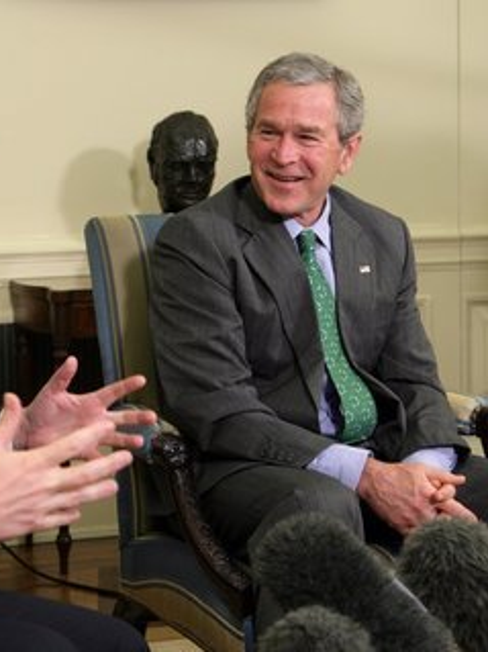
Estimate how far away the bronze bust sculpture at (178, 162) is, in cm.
384.8
